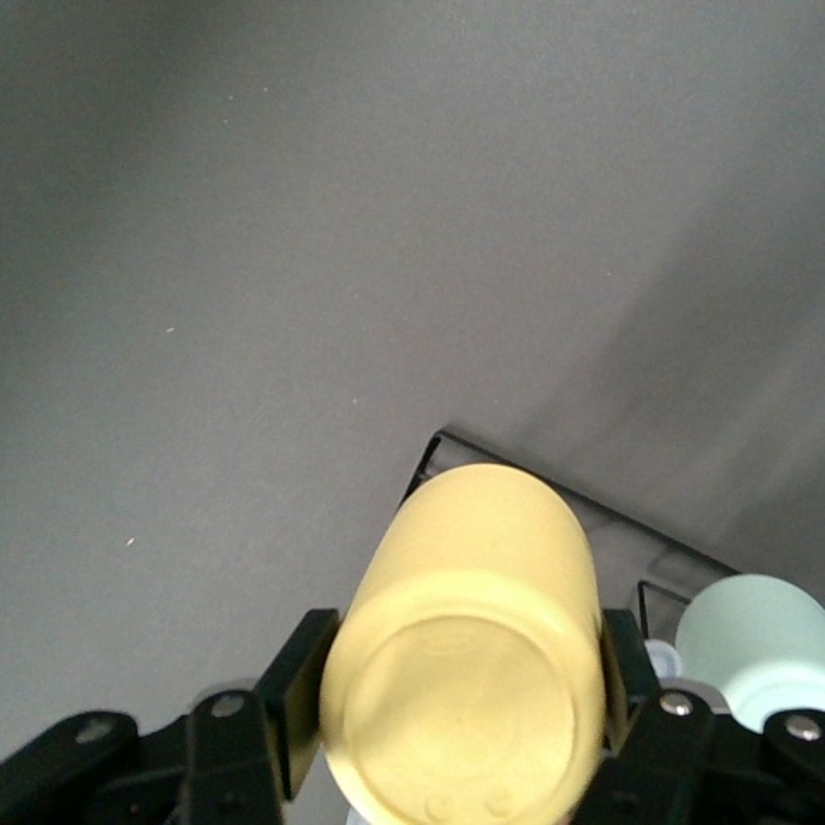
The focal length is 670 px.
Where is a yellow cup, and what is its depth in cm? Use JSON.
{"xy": [463, 696], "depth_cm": 12.9}
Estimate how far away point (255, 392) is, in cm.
37.9
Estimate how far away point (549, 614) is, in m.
0.13
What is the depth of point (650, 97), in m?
0.35
